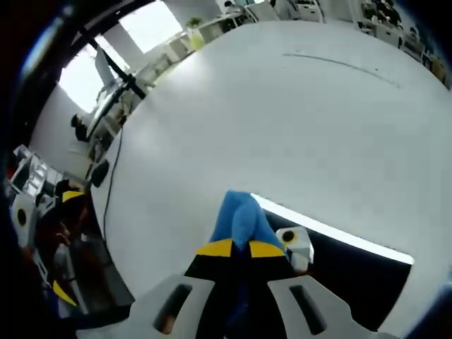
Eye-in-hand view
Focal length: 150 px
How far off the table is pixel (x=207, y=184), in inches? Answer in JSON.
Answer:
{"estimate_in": 0.0}
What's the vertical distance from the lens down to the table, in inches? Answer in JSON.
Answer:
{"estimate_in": 5.7}
